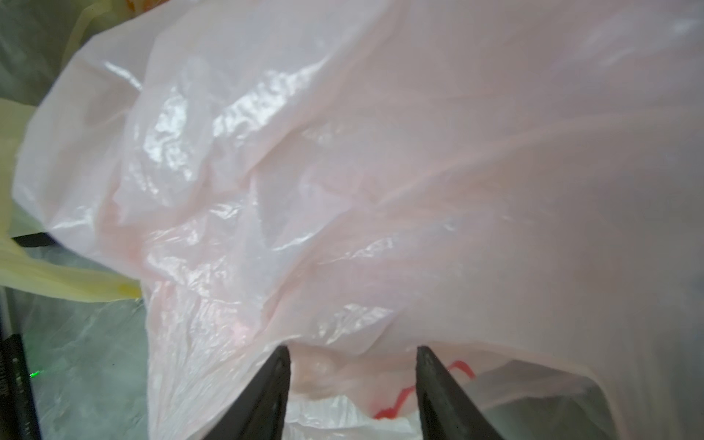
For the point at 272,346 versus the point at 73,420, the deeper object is the point at 73,420.
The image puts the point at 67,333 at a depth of 9 inches.
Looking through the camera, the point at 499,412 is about 6 inches away.
